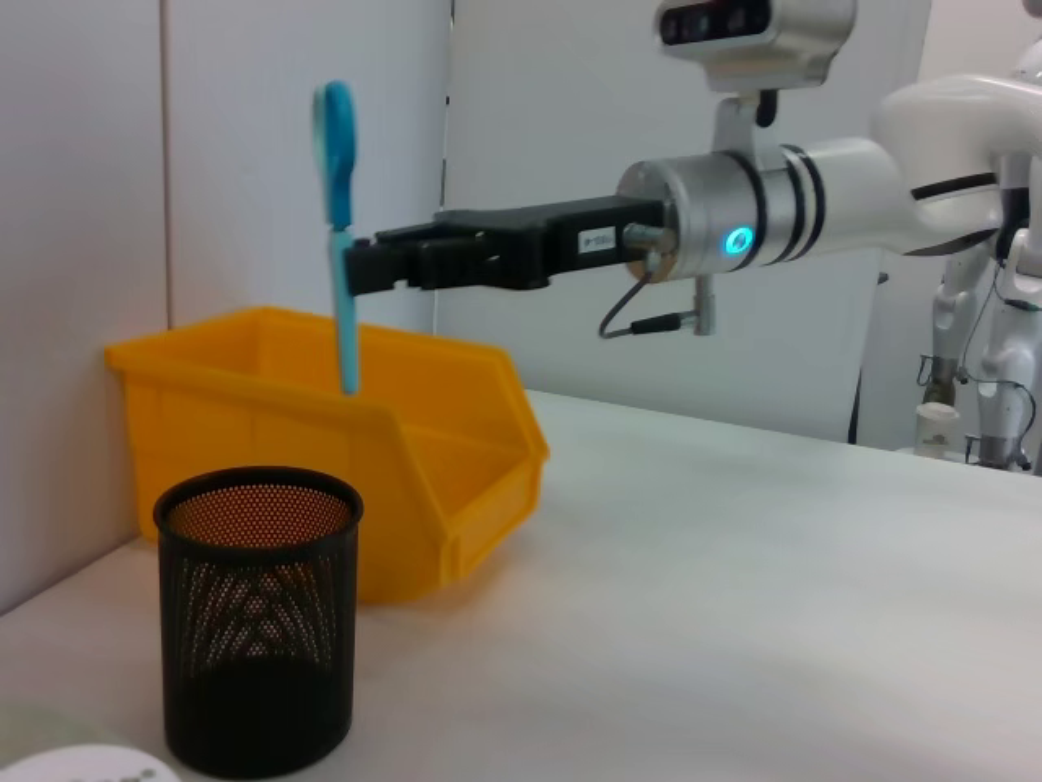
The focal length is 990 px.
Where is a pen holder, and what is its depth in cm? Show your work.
Position in the image: (258, 621)
Endpoints: (160, 623), (354, 623)
Apparent size = 354 - 160 = 194 px
Real size ≈ 7.6 cm
Depth = focal length * real size / apparent size = 990 * 7.6 / 194 = 38.8 cm
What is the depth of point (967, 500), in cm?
75.7
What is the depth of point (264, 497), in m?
0.45
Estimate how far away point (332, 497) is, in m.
0.44
